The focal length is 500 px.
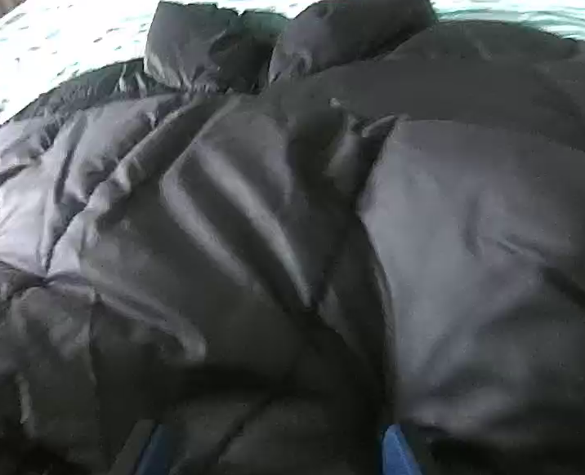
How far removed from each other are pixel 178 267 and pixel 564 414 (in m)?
0.115

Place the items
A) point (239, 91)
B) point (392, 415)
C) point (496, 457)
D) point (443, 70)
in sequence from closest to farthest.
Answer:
point (496, 457) → point (392, 415) → point (443, 70) → point (239, 91)

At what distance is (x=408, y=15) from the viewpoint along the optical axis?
32.0 cm

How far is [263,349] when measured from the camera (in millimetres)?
135

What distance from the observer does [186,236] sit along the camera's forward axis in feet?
0.512

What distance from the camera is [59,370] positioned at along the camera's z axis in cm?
14.0

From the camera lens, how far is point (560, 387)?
0.103 metres

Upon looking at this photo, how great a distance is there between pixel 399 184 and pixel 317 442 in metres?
0.079

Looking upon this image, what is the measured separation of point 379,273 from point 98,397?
0.091 meters

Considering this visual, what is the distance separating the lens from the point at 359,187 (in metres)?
0.160

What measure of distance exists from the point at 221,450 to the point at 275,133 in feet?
0.349

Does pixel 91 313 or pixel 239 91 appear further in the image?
pixel 239 91

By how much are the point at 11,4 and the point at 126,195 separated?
2330 mm

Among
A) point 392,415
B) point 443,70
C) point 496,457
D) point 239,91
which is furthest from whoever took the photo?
point 239,91

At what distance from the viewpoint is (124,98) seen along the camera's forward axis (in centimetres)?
33.8

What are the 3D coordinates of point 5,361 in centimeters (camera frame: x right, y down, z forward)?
(-9.5, 3.9, 14.3)

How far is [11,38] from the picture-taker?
0.740 metres

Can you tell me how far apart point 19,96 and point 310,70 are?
0.365 meters

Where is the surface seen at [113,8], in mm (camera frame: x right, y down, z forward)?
(-267, -358, 679)

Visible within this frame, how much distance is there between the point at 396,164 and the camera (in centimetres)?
15.4

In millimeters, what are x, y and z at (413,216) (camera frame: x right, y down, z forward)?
(35, -6, 143)

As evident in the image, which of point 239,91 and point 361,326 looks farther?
point 239,91

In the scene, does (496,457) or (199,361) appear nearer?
(496,457)
